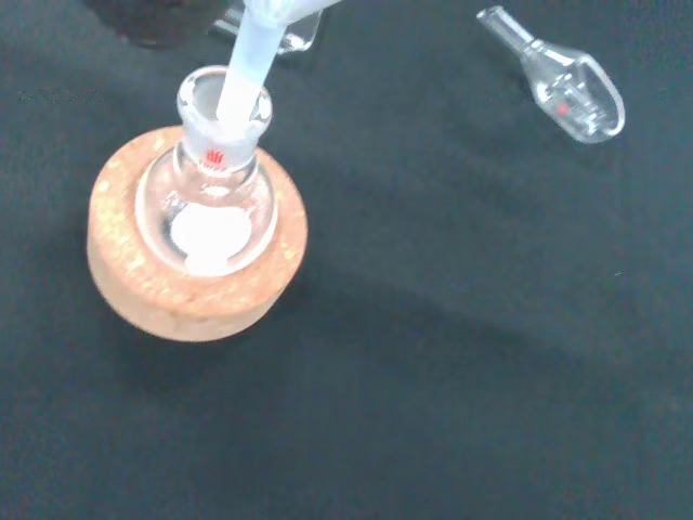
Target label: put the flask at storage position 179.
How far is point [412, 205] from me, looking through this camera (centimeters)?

32.4 centimeters

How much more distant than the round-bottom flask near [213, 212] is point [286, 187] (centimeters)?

3.6 centimeters

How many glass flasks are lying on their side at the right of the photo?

There is one glass flask lying on its side.

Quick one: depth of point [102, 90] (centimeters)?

28.4 centimeters

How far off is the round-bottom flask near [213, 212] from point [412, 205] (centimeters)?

12.5 centimeters

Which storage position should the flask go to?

Position 179

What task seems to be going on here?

Putting a pale tube-like stem into a flask's neck

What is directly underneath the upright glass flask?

A cork ring

